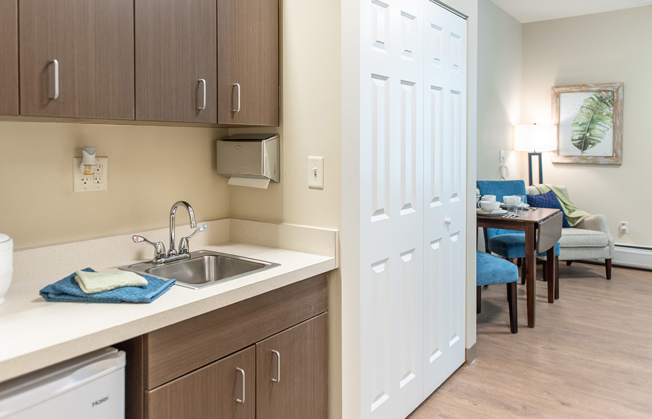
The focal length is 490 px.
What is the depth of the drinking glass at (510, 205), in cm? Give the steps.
Edge pixels: (510, 195), (510, 215)
Real size ~ 15.3 cm
Size in the image = 215 - 195 = 20 px
Distance = focal length * real size / size in the image = 490 * 15.3 / 20 = 374.9 cm
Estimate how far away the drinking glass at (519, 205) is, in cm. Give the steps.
Edge pixels: (517, 194), (518, 217)
Real size ~ 17.4 cm
Size in the image = sqrt((518 - 517)**2 + (217 - 194)**2) = 23 px
Distance = focal length * real size / size in the image = 490 * 17.4 / 23 = 370.7 cm
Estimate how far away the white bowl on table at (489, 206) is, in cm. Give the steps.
Edge pixels: (479, 205), (500, 205)
Real size ~ 15.1 cm
Size in the image = 500 - 479 = 21 px
Distance = focal length * real size / size in the image = 490 * 15.1 / 21 = 352.3 cm
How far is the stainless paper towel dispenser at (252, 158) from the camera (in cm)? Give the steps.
Edge pixels: (216, 158), (279, 158)
Real size ~ 25.0 cm
Size in the image = 279 - 216 = 63 px
Distance = focal length * real size / size in the image = 490 * 25.0 / 63 = 194.4 cm
